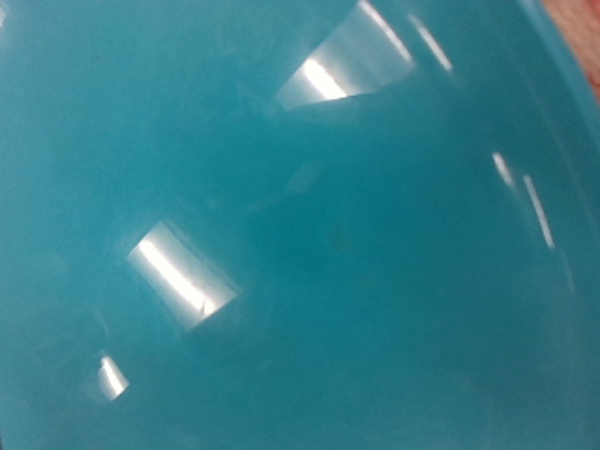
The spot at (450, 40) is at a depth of 6.3 centimetres.
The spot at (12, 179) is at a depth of 10.1 centimetres.
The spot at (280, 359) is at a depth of 8.8 centimetres.
